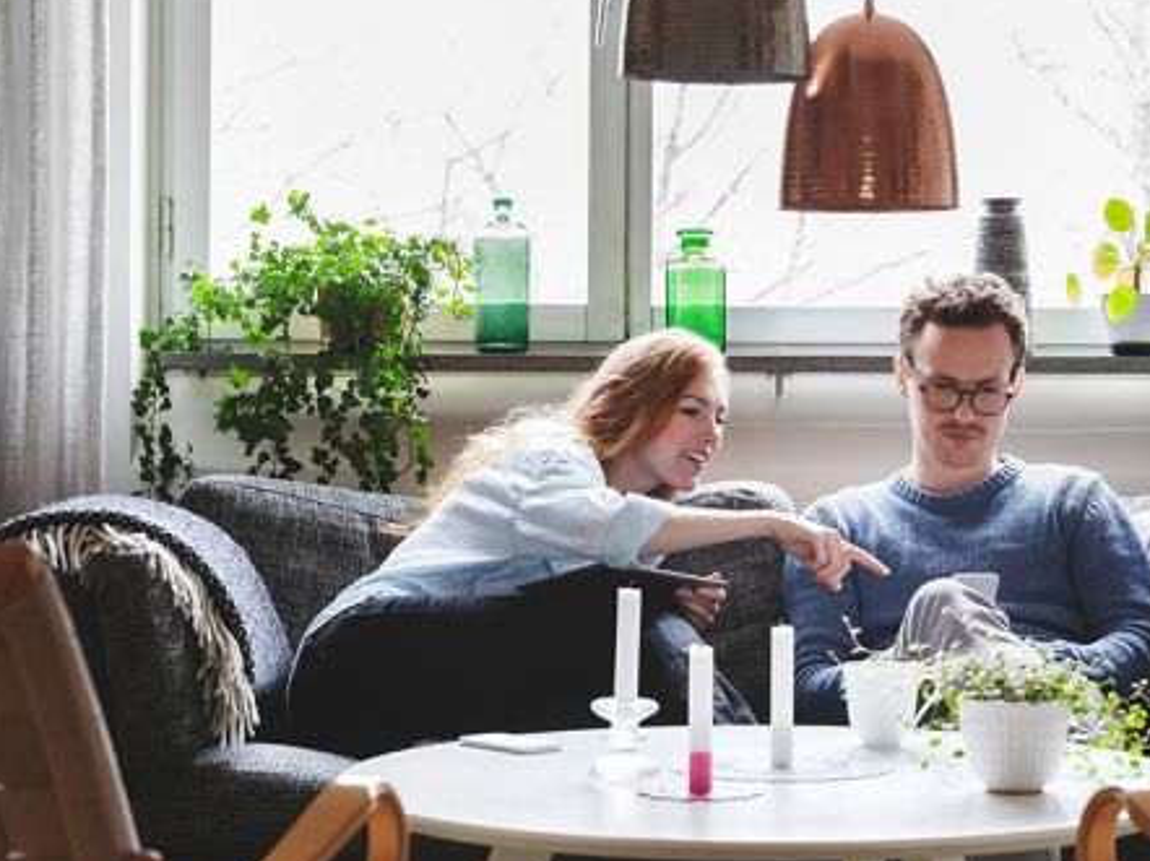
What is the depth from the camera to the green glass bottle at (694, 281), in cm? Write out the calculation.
Opposite edges: (705, 227), (704, 339)
Physical span across the view ≈ 19.3 cm
Span in pixels = √((705 − 704)² + (339 − 227)²) = 112 px
Focal length ≈ 2310 px
Depth = focal length × physical span ÷ span in pixels = 2310 × 19.3 ÷ 112 = 398.1 cm
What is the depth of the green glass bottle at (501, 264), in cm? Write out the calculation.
Opposite edges: (501, 195), (501, 352)
Physical span across the view ≈ 27.3 cm
Span in pixels = 352 − 195 = 157 px
Depth = focal length × physical span ÷ span in pixels = 2310 × 27.3 ÷ 157 = 401.7 cm
